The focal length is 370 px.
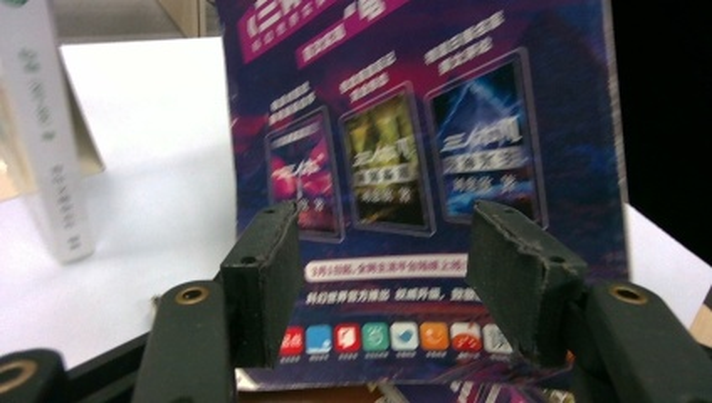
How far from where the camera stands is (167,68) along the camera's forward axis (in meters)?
0.35

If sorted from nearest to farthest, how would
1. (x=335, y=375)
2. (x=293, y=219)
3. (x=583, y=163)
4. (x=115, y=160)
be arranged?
1. (x=293, y=219)
2. (x=583, y=163)
3. (x=335, y=375)
4. (x=115, y=160)

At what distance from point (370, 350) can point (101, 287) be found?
15.2 centimetres

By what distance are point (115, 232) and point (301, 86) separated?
146 mm

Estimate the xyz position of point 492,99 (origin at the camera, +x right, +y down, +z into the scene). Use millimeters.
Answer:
(56, -42, 149)

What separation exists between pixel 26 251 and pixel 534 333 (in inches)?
10.07

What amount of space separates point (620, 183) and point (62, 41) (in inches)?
73.28

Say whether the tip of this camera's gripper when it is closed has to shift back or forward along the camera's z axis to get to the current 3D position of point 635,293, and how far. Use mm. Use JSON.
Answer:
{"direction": "back", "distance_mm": 49}

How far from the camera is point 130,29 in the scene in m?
1.57

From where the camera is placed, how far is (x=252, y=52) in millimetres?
219

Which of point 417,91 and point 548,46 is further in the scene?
point 417,91

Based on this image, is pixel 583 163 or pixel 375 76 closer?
pixel 583 163

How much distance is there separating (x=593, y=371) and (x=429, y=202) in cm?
11.1

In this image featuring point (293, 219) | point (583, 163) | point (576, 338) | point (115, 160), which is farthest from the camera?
point (115, 160)

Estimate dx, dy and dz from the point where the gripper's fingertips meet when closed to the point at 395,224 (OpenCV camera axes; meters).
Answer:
(0.010, 0.004, 0.067)

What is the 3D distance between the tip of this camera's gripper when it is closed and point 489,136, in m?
0.07

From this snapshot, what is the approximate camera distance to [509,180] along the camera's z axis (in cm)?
14.9

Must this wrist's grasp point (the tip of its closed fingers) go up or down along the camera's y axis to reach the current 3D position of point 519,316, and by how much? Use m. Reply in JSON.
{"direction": "down", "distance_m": 0.018}

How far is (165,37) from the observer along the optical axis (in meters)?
1.61

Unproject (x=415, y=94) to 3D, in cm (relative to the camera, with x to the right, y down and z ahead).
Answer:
(2.8, -4.9, 16.6)

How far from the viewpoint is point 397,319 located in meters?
0.18

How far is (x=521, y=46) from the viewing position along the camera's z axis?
0.14m

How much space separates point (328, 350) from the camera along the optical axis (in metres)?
0.19

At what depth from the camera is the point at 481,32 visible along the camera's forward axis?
0.15 meters

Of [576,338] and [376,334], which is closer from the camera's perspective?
[576,338]

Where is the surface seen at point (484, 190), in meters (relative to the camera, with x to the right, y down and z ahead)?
(0.055, -0.005, 0.155)

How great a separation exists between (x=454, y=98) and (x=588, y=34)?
2.03 inches
